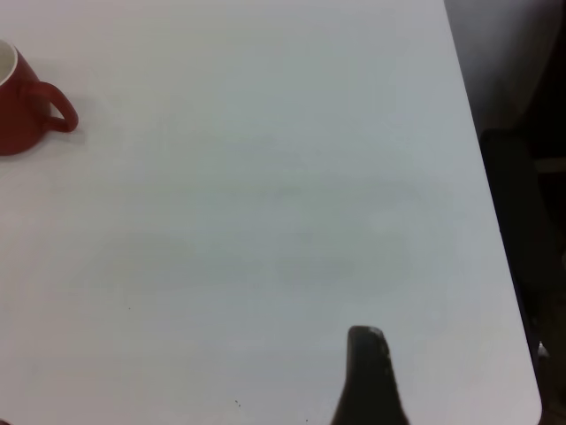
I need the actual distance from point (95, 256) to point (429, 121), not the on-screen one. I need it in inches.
14.5 inches
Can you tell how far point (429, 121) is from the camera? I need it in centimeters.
58.1 centimeters
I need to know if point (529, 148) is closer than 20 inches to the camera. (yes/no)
no
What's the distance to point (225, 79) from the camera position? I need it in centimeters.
60.2 centimeters
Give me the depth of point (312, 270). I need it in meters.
0.495 meters
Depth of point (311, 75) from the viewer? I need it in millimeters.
608 millimeters
